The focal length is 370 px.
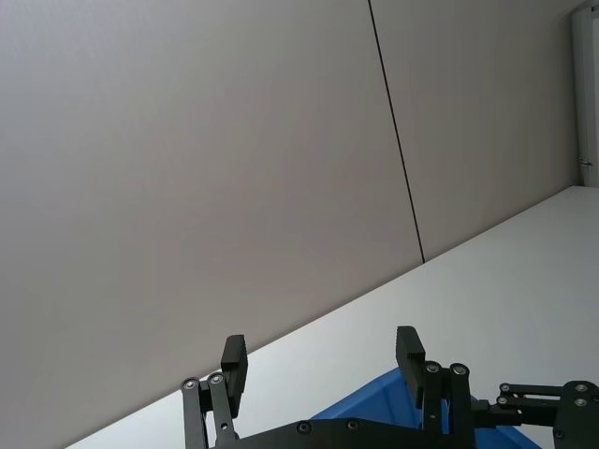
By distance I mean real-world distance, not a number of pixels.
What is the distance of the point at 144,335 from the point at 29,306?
13.8cm

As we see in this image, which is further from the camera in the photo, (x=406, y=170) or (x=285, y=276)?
(x=406, y=170)

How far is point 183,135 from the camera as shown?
18.81 inches

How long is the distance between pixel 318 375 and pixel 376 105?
413 millimetres

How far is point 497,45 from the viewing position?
2.154 ft

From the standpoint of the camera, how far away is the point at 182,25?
1.501 ft

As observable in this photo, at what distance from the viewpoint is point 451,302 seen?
0.547 m

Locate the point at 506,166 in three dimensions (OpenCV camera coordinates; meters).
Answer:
(0.406, -0.103, 0.723)

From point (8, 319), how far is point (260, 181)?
0.348 m

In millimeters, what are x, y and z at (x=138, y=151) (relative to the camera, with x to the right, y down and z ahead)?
(-204, -85, 459)

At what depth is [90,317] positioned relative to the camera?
0.465 m

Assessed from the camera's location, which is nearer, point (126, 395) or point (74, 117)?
point (74, 117)

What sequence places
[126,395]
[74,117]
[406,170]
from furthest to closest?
[406,170]
[126,395]
[74,117]

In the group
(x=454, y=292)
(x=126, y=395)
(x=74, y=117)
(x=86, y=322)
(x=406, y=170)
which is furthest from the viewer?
(x=406, y=170)

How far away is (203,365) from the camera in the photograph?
0.539 m

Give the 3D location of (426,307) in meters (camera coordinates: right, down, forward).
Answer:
(0.188, 0.133, 0.553)

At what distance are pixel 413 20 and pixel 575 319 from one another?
1.604 feet

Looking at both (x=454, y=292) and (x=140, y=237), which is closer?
(x=140, y=237)

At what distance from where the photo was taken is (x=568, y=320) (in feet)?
1.484

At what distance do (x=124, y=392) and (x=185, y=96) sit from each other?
15.94 inches

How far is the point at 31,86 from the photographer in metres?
0.404

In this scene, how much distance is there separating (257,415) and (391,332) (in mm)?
211

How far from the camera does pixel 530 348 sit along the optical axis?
42.8 cm
